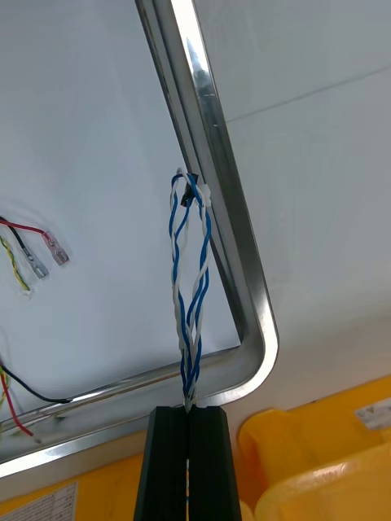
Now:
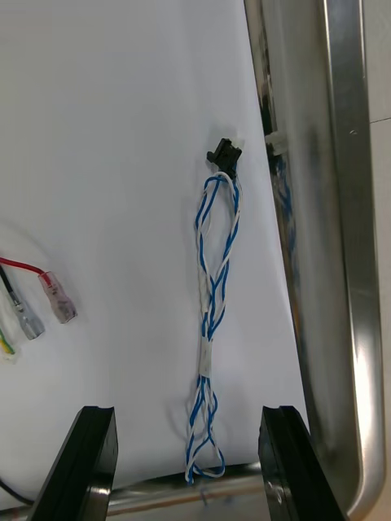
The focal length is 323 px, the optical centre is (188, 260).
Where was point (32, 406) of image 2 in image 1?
[46, 329]
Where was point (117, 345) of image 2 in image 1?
[99, 277]
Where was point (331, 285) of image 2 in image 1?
[225, 214]
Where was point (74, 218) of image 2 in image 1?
[60, 194]
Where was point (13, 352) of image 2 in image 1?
[29, 289]
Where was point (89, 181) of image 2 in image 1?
[66, 168]
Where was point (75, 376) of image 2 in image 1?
[73, 303]
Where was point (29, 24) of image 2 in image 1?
[18, 74]
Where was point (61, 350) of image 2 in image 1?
[61, 285]
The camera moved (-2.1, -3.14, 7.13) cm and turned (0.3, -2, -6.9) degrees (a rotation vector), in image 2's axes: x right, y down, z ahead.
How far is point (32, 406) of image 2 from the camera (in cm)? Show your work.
Same point in image 1: (46, 329)
Lens distortion: small
Corrected for the turn = (46, 329) rotated by (-0.3, 2, 6.9) degrees = (52, 313)
Disparity in y = 313 - 406 = -93 px
Pixels from centre = 313 - 260 = 53 px
Depth = (focal length * move down - pixels from centre * move ahead) / disparity = (323 * (-3.14) - 53 * 7.13) / (-93) = (-1014.22 - 377.89) / (-93) = -1392.11 / (-93) = 15.0 cm
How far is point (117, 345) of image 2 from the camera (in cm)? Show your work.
Same point in image 1: (99, 277)
Lens distortion: small
Corrected for the turn = (99, 277) rotated by (-0.3, 2, 6.9) degrees = (109, 268)
Disparity in y = 268 - 345 = -77 px
Pixels from centre = 268 - 260 = 8 px
Depth = (focal length * move down - pixels from centre * move ahead) / disparity = (323 * (-3.14) - 8 * 7.13) / (-77) = (-1014.22 - 57.04) / (-77) = -1071.26 / (-77) = 13.9 cm
